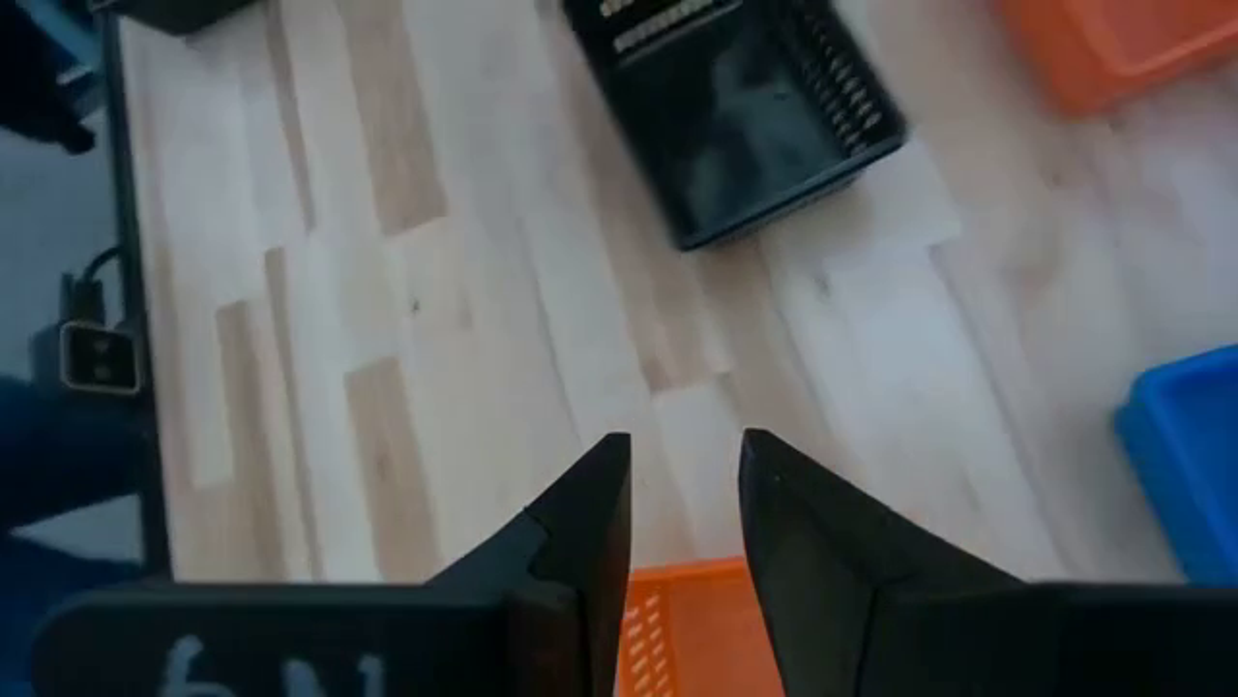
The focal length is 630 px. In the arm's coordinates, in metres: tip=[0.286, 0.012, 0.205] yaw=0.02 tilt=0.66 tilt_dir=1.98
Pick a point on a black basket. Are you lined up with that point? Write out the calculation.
Black basket: pixel (755, 109)
Going straight down, the gripper lands at: (768, 492)
Gap right in the image ≈ 0.005 m, after correcting for the viewing angle (in raw pixels, the point is left of the landing spot)
Gap up in the image ≈ 0.204 m
Image right, in the arm's axes = (cos(yaw), sin(yaw)) = (cos(0.02), sin(0.02)) = (1.000, 0.020)
Image up, in the arm's axes = (-sin(yaw), cos(yaw)) = (-0.020, 1.000)
Move = gap right * image right + gap up * image up = 0.005 * (1.000, 0.020) + 0.204 * (-0.020, 1.000) = (0.001, 0.204) m
Goal = tip + move = (0.286, 0.012) + (0.001, 0.204) = (0.287, 0.216) m
Distance to move = sqrt(0.001^2 + 0.204^2) = 0.204 m
Lined up (within 0.02 m)? 0.204 >= 0.02, so no
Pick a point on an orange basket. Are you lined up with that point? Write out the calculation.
Orange basket: pixel (693, 645)
Going straight down, the gripper lands at: (768, 492)
Gap right in the image ≈ -0.039 m
Gap up in the image ≈ -0.073 m
Image right, in the arm's axes = (cos(yaw), sin(yaw)) = (cos(0.02), sin(0.02)) = (1.000, 0.020)
Image up, in the arm's axes = (-sin(yaw), cos(yaw)) = (-0.020, 1.000)
Move = gap right * image right + gap up * image up = -0.039 * (1.000, 0.020) + (-0.073) * (-0.020, 1.000) = (-0.038, -0.074) m
Goal = tip + move = (0.286, 0.012) + (-0.038, -0.074) = (0.248, -0.062) m
Distance to move = sqrt((-0.038)^2 + (-0.074)^2) = 0.083 m
Lined up (within 0.02 m)? 0.083 >= 0.02, so no
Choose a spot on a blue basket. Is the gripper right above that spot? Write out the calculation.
Blue basket: pixel (1202, 500)
Going straight down, the gripper lands at: (768, 492)
Gap right in the image ≈ 0.148 m
Gap up in the image ≈ -0.006 m
Image right, in the arm's axes = (cos(yaw), sin(yaw)) = (cos(0.02), sin(0.02)) = (1.000, 0.020)
Image up, in the arm's axes = (-sin(yaw), cos(yaw)) = (-0.020, 1.000)
Move = gap right * image right + gap up * image up = 0.148 * (1.000, 0.020) + (-0.006) * (-0.020, 1.000) = (0.148, -0.003) m
Goal = tip + move = (0.286, 0.012) + (0.148, -0.003) = (0.434, 0.009) m
Distance to move = sqrt(0.148^2 + (-0.003)^2) = 0.148 m
Lined up (within 0.02 m)? 0.148 >= 0.02, so no
